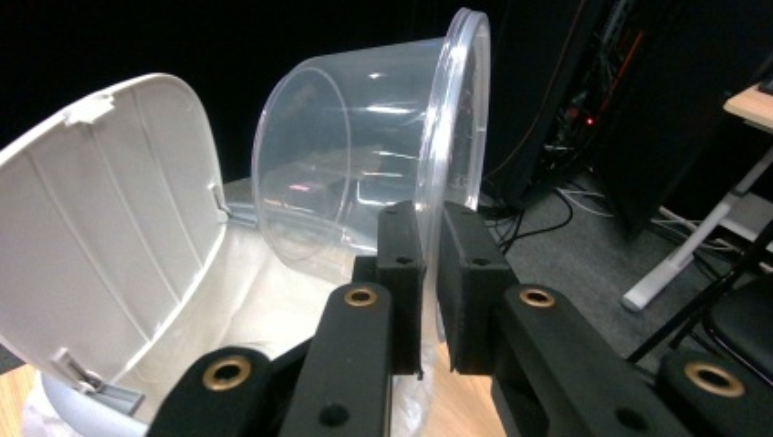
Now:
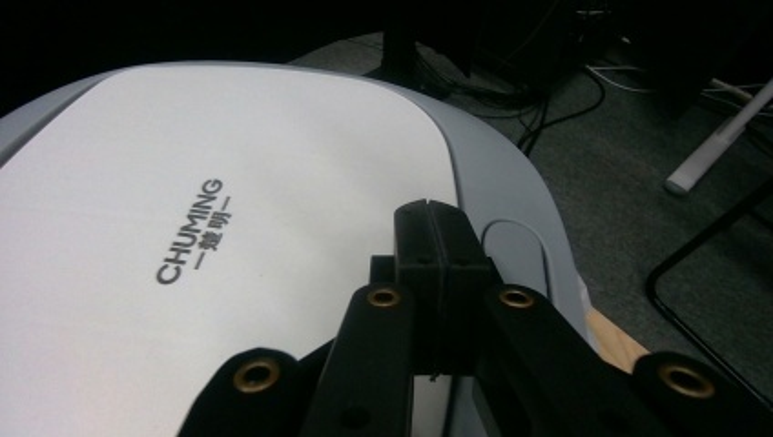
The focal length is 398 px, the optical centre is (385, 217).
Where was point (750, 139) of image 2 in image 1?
[699, 267]
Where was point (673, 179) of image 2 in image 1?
[629, 296]
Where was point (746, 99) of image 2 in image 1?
[693, 229]
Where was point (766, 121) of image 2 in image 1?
[713, 252]
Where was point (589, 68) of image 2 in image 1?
[560, 190]
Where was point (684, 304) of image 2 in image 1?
hidden
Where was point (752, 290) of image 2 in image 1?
hidden
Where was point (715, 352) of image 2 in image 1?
out of view
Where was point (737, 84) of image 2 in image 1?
[687, 218]
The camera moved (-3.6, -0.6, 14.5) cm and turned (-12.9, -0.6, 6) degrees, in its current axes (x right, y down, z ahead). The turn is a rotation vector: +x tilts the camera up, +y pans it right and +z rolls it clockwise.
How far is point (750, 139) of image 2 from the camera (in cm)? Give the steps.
Match in image 1: (699, 267)
Lens distortion: small
With the camera's turn undone = (699, 267) rotated by (12.9, 0.6, -6) degrees = (707, 143)
Disparity in x = 707 − 750 = -43 px
Pixels from centre = 707 − 385 = 322 px
Depth = (focal length × move right − pixels from centre × move ahead) / disparity = (398 × (-3.6) − 322 × 14.5) / (-43) = (-1432.8 − 4669) / (-43) = -6101.8 / (-43) = 141.9 cm
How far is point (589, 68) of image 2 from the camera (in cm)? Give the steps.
Match in image 1: (560, 190)
Lens distortion: small
With the camera's turn undone = (560, 190) rotated by (12.9, 0.6, -6) degrees = (565, 77)
Disparity in x = 565 − 589 = -24 px
Pixels from centre = 565 − 385 = 180 px
Depth = (focal length × move right − pixels from centre × move ahead) / disparity = (398 × (-3.6) − 180 × 14.5) / (-24) = (-1432.8 − 2610) / (-24) = -4042.8 / (-24) = 168.5 cm
